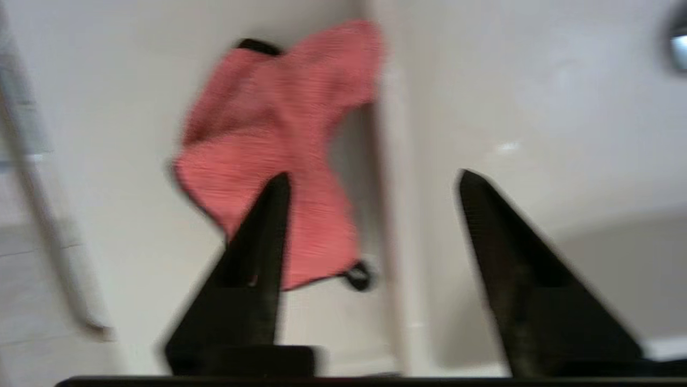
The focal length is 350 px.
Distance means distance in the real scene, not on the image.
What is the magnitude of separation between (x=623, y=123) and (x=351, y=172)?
226mm

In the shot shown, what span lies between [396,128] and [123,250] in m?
0.226

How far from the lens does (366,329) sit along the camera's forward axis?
11.63 inches

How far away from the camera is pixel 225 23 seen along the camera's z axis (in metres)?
0.238

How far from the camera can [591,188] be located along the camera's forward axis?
0.290 m

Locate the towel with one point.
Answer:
(279,123)

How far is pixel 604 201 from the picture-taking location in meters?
0.293

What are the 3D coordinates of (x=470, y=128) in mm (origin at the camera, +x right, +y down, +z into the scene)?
(100, -55, 273)

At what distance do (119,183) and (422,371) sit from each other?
0.827 feet

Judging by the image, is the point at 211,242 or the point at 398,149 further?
the point at 211,242

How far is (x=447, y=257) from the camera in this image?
0.900 ft

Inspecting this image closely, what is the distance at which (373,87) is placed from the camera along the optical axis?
19.2cm

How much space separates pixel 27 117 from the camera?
0.243 meters

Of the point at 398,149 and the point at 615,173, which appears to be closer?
the point at 398,149

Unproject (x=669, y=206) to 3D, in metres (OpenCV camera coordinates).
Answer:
(0.279, 0.006, 0.295)

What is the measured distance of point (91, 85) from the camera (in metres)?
0.241

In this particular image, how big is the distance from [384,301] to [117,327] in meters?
0.218
